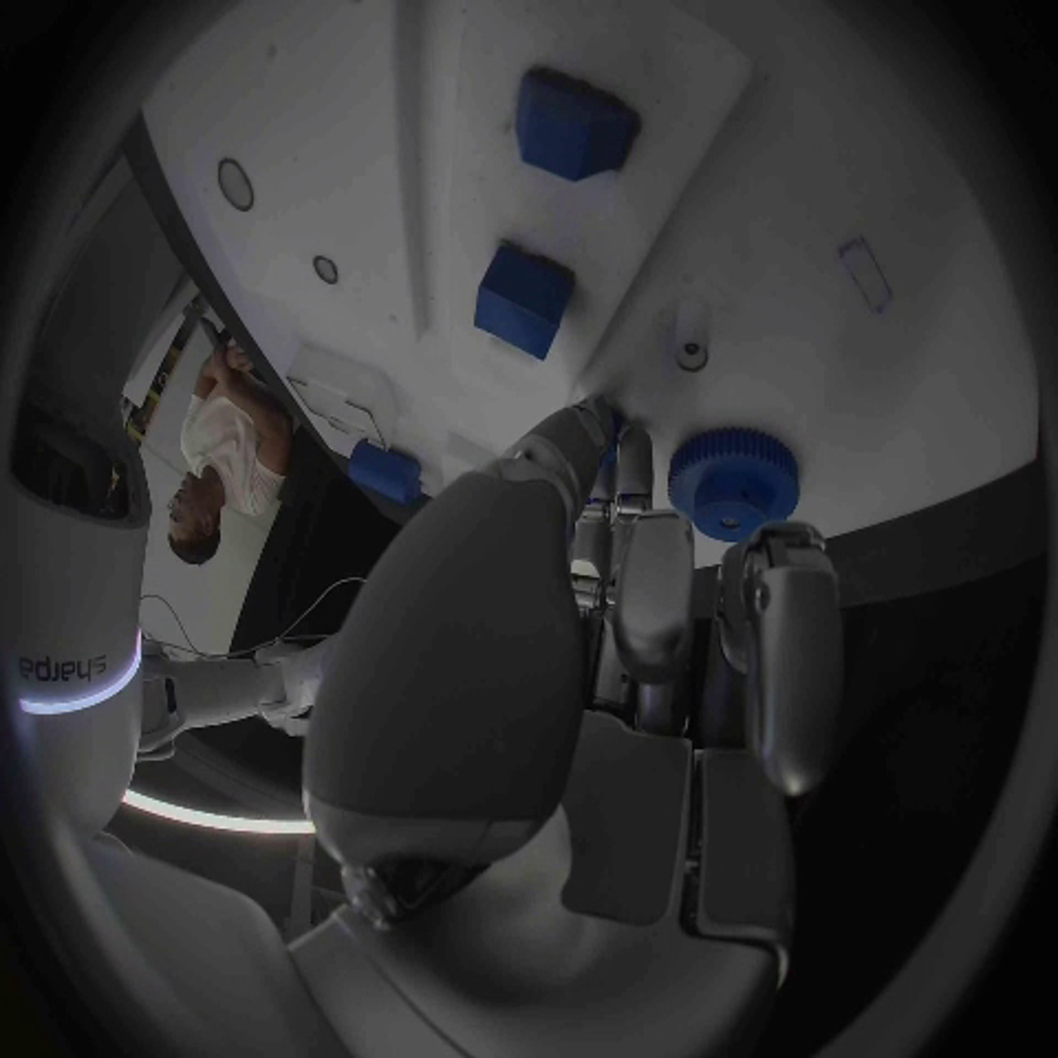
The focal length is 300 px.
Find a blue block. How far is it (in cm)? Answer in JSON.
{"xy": [523, 298], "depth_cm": 6.4}
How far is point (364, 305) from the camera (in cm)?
9.5
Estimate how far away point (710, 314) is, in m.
0.069
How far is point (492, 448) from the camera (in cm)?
18.0
